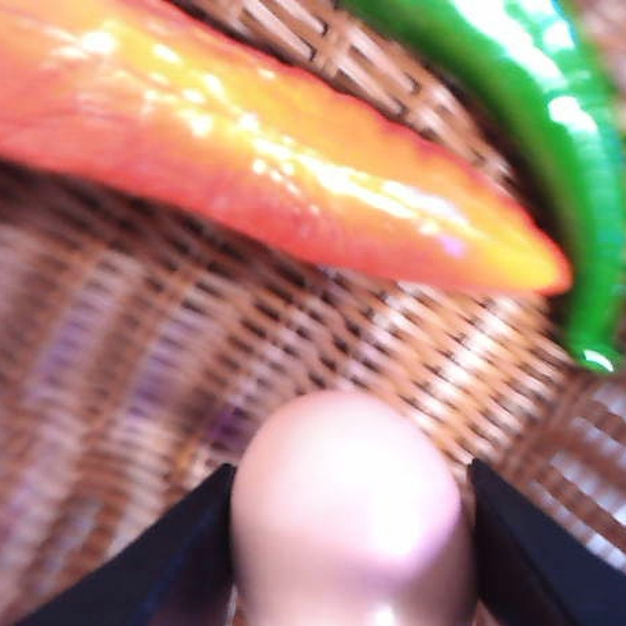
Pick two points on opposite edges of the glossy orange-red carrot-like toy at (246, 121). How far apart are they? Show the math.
True size ≈ 3.1 cm
Edge pixels: (215, 220), (267, 57)
Apparent size = √((267 − 215)² + (220 − 57)²) = 171 px
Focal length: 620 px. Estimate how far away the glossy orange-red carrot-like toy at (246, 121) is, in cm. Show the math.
Depth = focal length × true size / apparent size = 620 × 3.1 / 171 = 11.2 cm
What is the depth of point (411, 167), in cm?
12.3
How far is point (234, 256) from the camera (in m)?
0.148
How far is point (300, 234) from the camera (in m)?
0.122
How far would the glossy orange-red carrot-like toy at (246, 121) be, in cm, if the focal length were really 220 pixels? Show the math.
Depth = focal length × true size / apparent size = 220 × 3.1 / 171 = 4.0 cm
